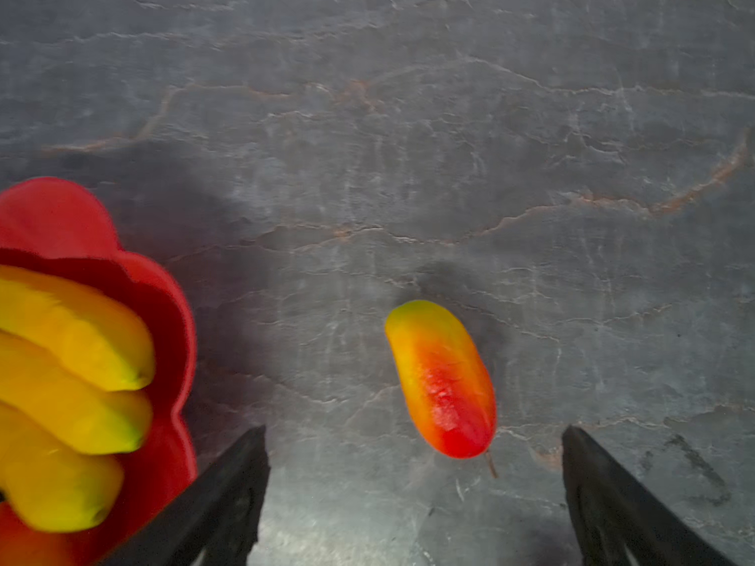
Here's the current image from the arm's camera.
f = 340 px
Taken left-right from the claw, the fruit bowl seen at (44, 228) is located 0.213 m left.
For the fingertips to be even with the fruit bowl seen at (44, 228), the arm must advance 0.123 m.
